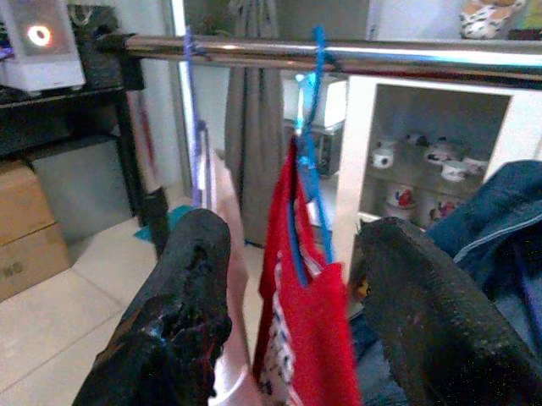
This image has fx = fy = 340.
* **the point at (459, 170) z distance from camera:** 79.7 centimetres.
* **the point at (226, 238) camera distance:** 9.2 centimetres.
* **depth of the point at (262, 14):** 106.8 centimetres.
* **closer to camera (the point at (379, 262) vs the point at (144, 119)):** The point at (379, 262).
